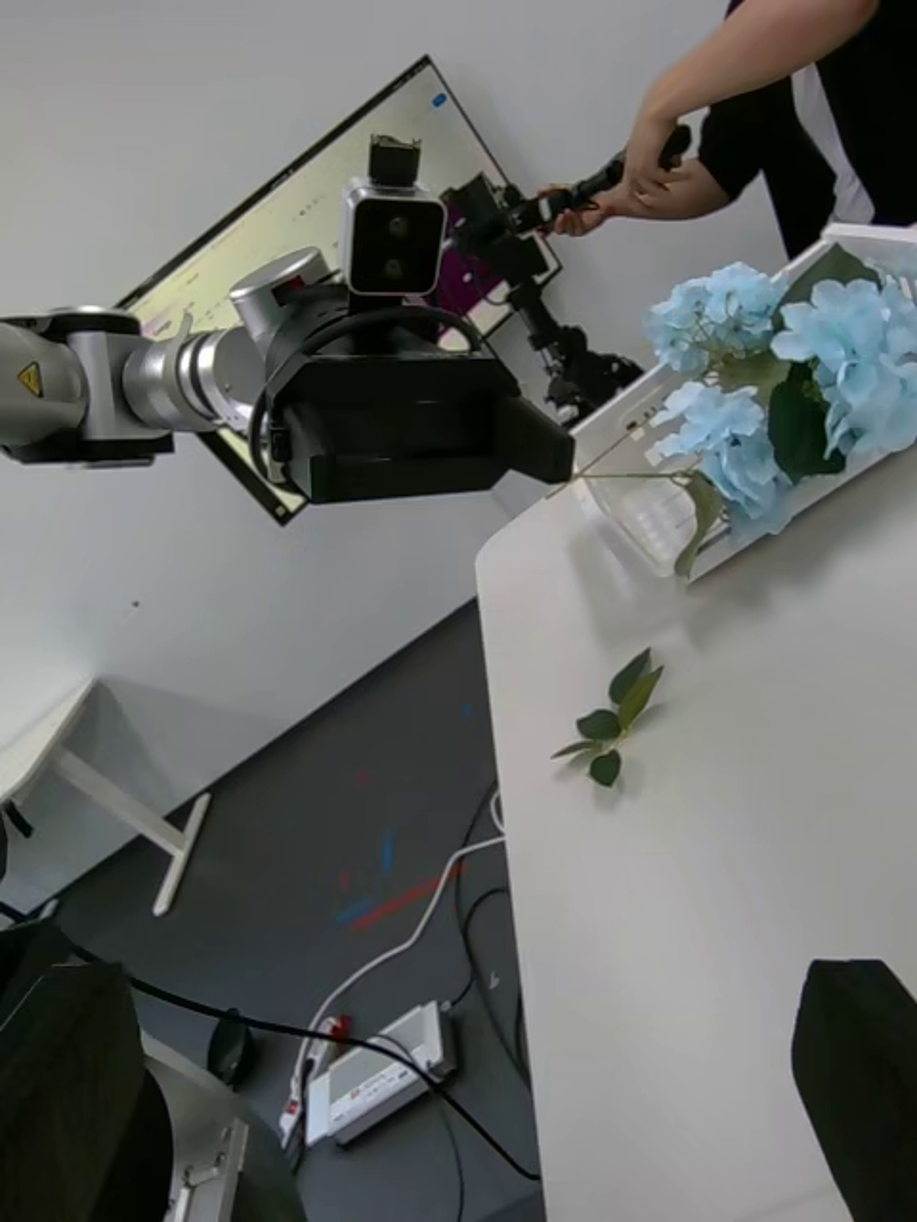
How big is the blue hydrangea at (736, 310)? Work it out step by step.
Real span ≈ 13.7 cm
Edges: (652, 342), (783, 294)
Apparent span = √((783 − 652)² + (342 − 294)²) = 140 px
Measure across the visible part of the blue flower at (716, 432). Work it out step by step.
Real span ≈ 14.2 cm
Edges: (674, 392), (787, 500)
Apparent span = √((787 − 674)² + (500 − 392)²) = 156 px
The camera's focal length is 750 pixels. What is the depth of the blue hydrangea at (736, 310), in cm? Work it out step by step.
Depth = focal length × real span ÷ apparent span = 750 × 13.7 ÷ 140 = 73.4 cm
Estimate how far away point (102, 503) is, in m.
2.58
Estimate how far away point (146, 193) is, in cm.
215.0
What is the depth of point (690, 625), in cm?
66.8
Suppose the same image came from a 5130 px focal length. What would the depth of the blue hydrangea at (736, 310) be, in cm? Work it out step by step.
Depth = focal length × real span ÷ apparent span = 5130 × 13.7 ÷ 140 = 502.0 cm
